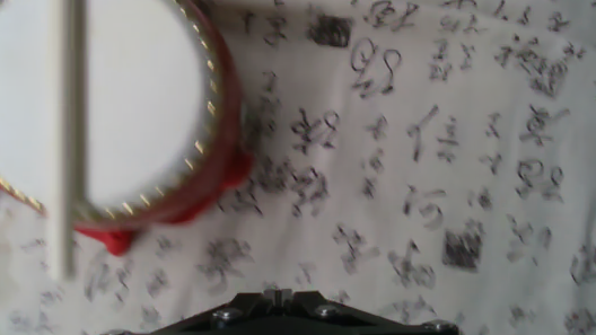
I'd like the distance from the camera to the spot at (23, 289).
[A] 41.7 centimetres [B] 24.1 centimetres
[A] 41.7 centimetres
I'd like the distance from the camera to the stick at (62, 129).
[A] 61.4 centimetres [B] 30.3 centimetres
[B] 30.3 centimetres
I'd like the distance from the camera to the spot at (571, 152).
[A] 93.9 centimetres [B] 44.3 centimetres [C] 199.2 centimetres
[B] 44.3 centimetres
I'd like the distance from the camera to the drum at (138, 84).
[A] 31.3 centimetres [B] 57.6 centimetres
[A] 31.3 centimetres
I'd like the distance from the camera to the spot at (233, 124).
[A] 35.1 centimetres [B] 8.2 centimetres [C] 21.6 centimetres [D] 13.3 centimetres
[A] 35.1 centimetres
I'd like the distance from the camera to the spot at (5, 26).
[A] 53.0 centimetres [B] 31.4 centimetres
[B] 31.4 centimetres
